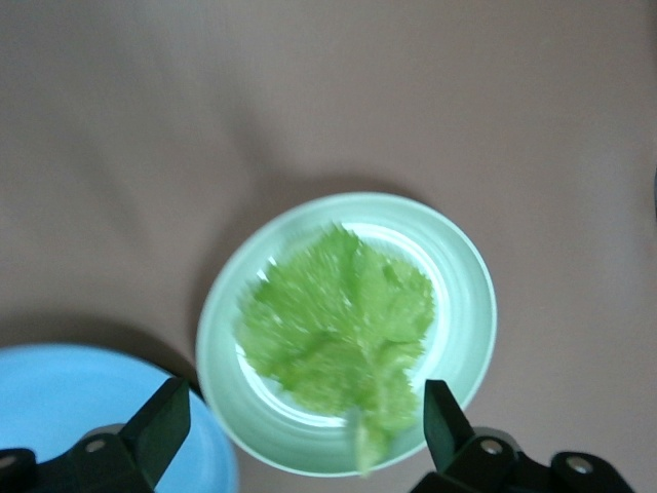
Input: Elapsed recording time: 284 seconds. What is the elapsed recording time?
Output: The elapsed recording time is 284 seconds.
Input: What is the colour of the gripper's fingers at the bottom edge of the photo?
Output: The gripper's fingers are black.
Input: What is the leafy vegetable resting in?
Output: The leafy vegetable is resting in a round, pale dish.
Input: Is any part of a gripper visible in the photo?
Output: Yes, parts of a gripper are visible in the photo.
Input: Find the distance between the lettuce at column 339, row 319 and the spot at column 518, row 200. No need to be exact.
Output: approx 16 cm
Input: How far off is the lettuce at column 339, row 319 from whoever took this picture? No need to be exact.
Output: Roughly 26 cm from the viewpoint.
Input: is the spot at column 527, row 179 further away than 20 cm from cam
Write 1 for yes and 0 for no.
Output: 1
